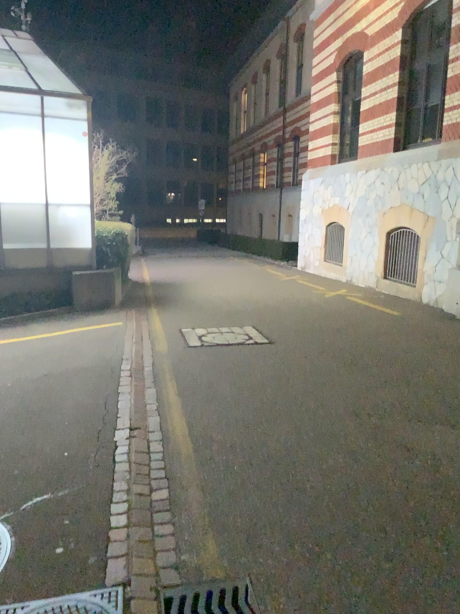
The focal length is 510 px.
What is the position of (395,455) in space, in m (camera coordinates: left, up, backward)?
(-1.09, -1.02, -3.34)

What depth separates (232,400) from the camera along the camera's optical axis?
4.36 metres

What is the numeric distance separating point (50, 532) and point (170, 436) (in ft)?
4.01

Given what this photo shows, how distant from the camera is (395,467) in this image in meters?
3.18

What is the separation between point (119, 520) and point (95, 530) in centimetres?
13

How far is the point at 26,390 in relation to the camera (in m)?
4.63

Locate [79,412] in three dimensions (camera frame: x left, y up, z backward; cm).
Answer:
(120, -90, -407)

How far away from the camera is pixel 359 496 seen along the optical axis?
9.41ft

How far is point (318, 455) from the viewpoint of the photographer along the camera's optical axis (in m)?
3.35

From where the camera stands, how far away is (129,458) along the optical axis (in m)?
3.30

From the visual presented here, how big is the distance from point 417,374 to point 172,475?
9.38 ft

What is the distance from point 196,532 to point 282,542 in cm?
43

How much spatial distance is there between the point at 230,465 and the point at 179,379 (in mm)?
1729

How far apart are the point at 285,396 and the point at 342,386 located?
0.59 m

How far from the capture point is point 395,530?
101 inches

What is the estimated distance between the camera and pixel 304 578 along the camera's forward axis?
7.30ft

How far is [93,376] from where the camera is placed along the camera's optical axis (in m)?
4.95

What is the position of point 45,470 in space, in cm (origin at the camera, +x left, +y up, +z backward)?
(114, -106, -318)
